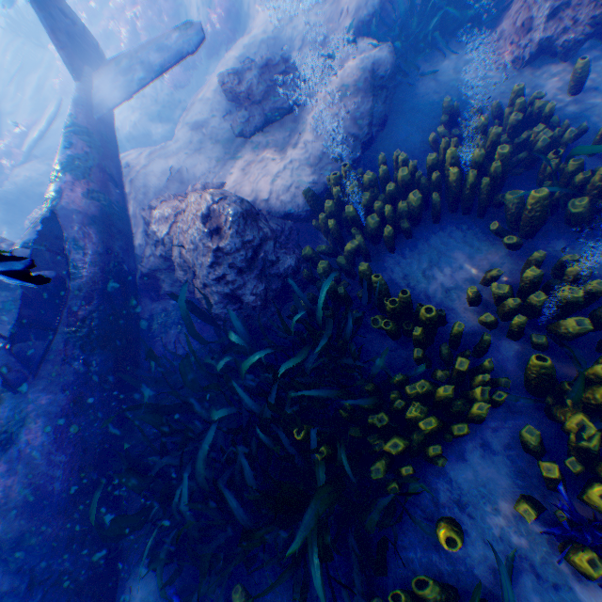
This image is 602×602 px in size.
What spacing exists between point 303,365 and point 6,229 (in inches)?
556

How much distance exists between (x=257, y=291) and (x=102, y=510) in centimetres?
313

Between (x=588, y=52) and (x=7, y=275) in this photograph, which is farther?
(x=588, y=52)

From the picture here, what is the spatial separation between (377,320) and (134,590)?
13.5ft

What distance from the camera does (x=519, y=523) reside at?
8.11 feet

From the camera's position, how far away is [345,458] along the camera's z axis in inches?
104

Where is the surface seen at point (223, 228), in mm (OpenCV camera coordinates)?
(-951, -894, 3689)

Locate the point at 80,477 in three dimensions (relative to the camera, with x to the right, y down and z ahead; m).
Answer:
(-2.52, 2.01, 3.44)

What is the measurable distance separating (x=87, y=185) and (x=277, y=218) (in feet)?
10.4

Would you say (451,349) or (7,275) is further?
(451,349)

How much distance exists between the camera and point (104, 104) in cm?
574

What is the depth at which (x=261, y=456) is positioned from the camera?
11.6ft

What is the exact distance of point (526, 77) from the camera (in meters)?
4.69

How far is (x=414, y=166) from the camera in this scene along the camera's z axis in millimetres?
3914

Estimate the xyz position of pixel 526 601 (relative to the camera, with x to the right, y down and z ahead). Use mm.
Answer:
(1661, 2215, 2219)

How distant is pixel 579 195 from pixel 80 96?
8.00 metres

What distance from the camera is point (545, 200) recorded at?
300 centimetres

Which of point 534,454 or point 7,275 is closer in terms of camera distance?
point 7,275

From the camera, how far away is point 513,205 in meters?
3.38

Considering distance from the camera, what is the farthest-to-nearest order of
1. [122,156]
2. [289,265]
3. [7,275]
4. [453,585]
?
[122,156] → [289,265] → [453,585] → [7,275]

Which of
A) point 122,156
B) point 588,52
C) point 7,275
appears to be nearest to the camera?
point 7,275

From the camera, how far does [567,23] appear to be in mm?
4188

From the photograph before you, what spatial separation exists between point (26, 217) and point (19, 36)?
1272cm
